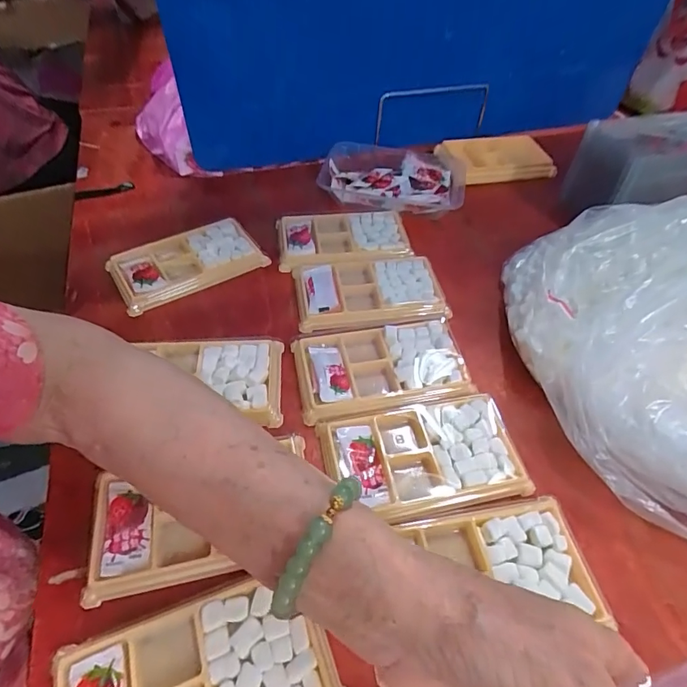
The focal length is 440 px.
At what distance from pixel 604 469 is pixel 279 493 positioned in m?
0.216

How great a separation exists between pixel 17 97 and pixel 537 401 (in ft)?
3.218

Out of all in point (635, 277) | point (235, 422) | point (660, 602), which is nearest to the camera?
point (235, 422)

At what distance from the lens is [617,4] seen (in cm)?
47.6

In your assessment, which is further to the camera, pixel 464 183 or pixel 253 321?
pixel 464 183

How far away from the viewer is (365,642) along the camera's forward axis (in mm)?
175

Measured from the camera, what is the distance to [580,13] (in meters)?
0.453

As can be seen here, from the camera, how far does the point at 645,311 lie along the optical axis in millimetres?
311

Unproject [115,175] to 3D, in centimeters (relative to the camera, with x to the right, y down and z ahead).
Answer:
(-28.7, -21.1, 55.4)

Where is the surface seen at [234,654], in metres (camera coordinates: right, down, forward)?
(-0.057, 0.164, 0.232)

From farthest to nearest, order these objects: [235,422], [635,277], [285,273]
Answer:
1. [285,273]
2. [635,277]
3. [235,422]

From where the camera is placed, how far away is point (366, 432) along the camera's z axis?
320 millimetres

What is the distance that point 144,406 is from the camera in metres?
0.215

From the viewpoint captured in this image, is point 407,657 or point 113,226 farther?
point 113,226

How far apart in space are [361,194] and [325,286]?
15.9 centimetres

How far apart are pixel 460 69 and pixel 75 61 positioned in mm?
953

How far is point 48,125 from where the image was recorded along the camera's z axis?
81.2cm

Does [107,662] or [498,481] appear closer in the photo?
[107,662]

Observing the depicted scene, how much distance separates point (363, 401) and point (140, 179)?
0.419 meters

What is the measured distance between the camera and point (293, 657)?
234 mm

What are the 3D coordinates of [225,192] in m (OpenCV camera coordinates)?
(-0.143, -0.184, 0.534)

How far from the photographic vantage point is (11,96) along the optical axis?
2.553 ft

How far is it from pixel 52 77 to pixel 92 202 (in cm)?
80.0
